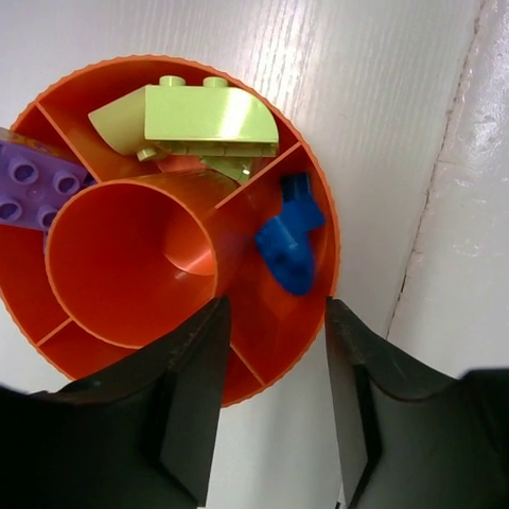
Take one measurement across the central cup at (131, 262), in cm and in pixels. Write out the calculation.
Real span ≈ 7.0 cm
Edges: (51, 284), (235, 234)
Span in pixels = √((235 − 51)² + (284 − 234)²) = 191 px
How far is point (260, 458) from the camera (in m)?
0.30
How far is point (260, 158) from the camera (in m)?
0.18
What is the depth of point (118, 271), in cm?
18.3
